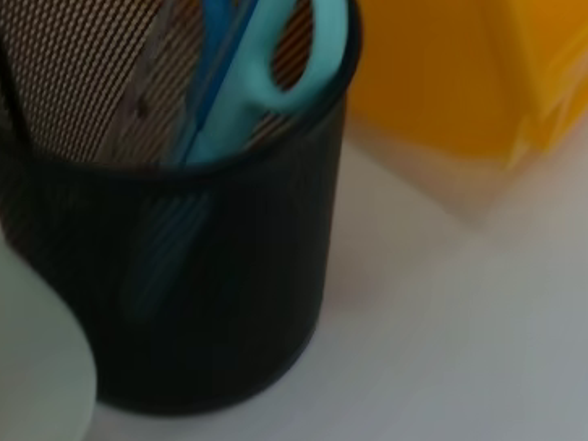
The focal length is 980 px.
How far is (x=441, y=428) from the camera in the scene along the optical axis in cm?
25.8

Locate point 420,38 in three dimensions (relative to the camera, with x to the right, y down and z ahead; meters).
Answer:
(0.034, -0.049, 0.262)

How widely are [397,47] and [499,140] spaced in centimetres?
3.8

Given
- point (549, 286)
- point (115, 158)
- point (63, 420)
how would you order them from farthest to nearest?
point (549, 286), point (115, 158), point (63, 420)

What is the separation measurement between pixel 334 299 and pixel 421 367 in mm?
31

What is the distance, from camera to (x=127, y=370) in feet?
0.78

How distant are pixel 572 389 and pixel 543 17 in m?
0.14

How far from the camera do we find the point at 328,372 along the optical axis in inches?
10.47

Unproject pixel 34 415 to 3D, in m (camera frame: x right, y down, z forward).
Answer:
(-0.054, 0.041, 0.212)

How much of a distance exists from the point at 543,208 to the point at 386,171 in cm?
4.9

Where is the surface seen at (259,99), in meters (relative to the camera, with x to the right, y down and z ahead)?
(-0.007, -0.025, 0.202)

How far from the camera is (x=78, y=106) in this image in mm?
249

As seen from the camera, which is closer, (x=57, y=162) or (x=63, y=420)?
(x=57, y=162)

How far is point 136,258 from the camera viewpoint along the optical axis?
0.637 feet

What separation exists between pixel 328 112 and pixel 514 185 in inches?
5.44

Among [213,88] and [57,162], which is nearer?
[57,162]

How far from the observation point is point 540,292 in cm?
28.3

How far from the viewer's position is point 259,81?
0.667 ft

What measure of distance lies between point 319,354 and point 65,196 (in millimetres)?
109

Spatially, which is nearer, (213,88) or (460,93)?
(213,88)

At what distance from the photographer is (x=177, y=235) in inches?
7.41

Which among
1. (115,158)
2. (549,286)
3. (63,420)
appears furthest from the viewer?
(549,286)

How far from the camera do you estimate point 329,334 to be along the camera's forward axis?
0.893 ft
